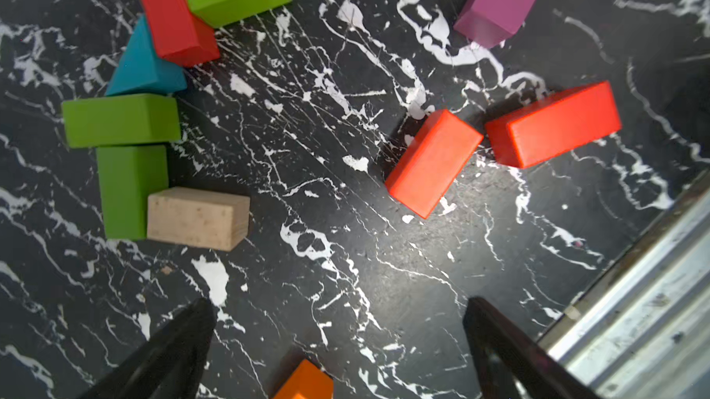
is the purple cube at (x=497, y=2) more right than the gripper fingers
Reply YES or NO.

YES

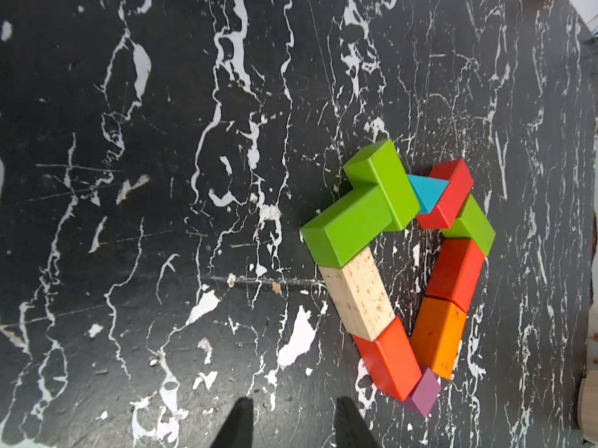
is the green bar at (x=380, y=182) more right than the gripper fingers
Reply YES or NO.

YES

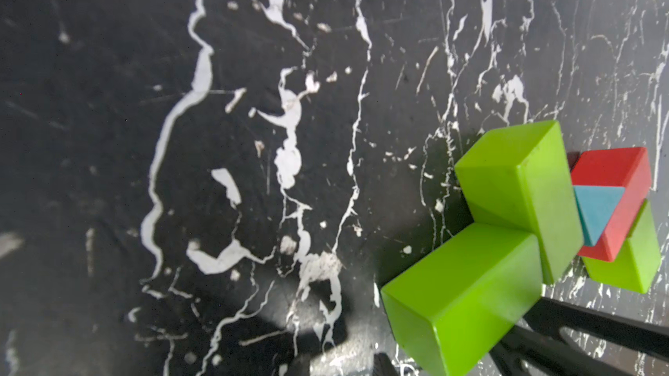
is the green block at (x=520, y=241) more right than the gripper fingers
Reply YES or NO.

YES

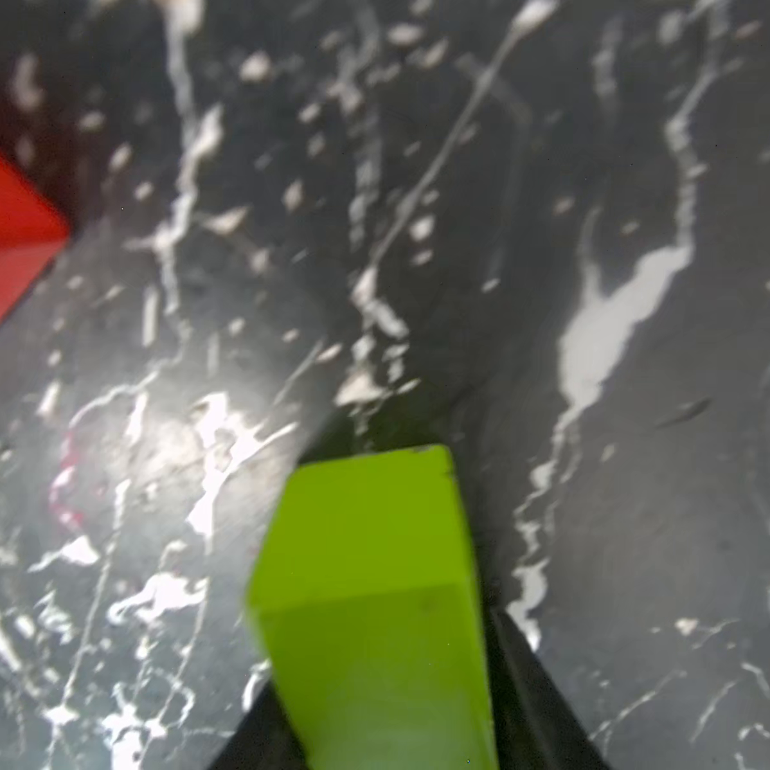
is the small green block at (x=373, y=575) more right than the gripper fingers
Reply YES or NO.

NO

